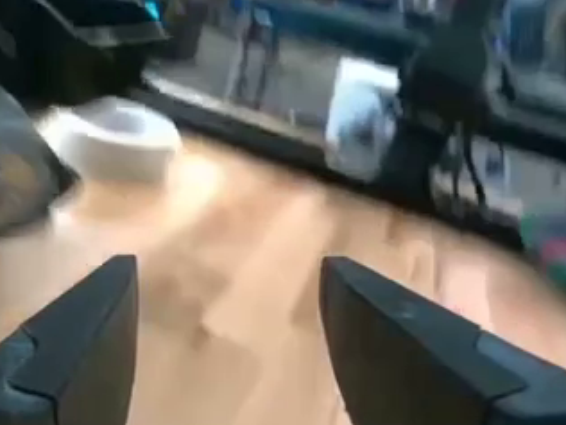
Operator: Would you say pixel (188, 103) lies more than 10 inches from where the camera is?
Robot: Yes.
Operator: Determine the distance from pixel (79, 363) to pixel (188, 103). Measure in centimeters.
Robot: 67.6 centimeters.
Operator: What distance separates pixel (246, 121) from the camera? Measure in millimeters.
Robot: 720 millimeters.
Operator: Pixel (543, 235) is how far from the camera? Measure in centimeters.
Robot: 57.5 centimeters.
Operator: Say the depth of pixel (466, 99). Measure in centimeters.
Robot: 57.0 centimeters.
